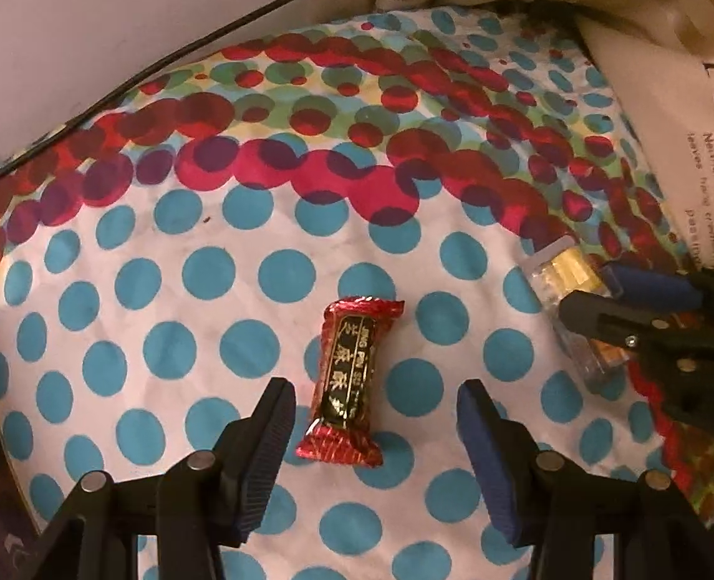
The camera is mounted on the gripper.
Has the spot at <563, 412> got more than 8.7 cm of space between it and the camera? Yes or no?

Yes

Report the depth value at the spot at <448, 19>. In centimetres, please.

23 cm

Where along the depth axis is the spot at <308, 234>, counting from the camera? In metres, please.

0.17 m

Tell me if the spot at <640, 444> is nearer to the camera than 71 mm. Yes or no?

No

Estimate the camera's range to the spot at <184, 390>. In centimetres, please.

14 cm

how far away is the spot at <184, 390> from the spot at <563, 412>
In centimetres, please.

17 cm

